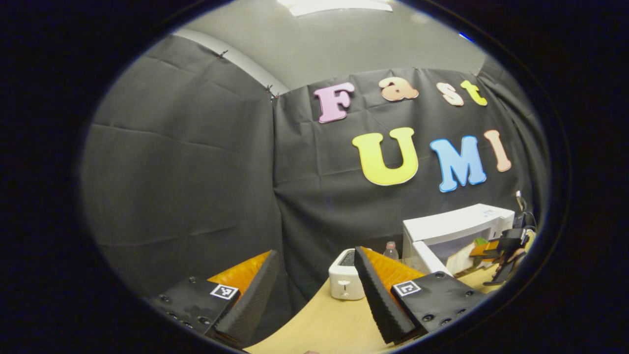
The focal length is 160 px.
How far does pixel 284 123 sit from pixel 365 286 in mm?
1118

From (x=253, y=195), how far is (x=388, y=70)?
4.590 feet

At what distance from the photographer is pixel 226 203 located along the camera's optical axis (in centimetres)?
59.1

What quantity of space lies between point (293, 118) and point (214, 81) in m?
0.626

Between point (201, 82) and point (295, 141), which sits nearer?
point (201, 82)

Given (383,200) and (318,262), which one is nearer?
(383,200)

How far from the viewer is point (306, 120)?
99.7 centimetres

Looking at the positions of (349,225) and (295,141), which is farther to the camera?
(295,141)

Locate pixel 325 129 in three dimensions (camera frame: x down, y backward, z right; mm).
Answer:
(-347, -932, 66)

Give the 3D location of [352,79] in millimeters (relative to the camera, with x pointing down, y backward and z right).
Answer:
(-865, -965, 287)

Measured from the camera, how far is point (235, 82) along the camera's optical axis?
74.7cm

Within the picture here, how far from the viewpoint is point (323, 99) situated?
100.3cm

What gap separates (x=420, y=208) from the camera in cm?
66.1

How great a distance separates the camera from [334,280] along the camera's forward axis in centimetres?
42.7

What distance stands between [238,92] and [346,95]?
28.54 inches

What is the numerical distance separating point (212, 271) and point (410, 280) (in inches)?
26.58

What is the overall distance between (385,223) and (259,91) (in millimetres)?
1315

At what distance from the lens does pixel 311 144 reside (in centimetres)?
93.7

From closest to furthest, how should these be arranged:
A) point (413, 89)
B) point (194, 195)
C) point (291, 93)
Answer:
point (194, 195), point (413, 89), point (291, 93)

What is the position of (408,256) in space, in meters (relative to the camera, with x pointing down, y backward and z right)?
(0.328, -0.437, 0.346)

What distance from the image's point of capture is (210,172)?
1.818 ft

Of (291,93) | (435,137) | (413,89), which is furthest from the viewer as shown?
(291,93)

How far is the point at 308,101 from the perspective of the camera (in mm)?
1043
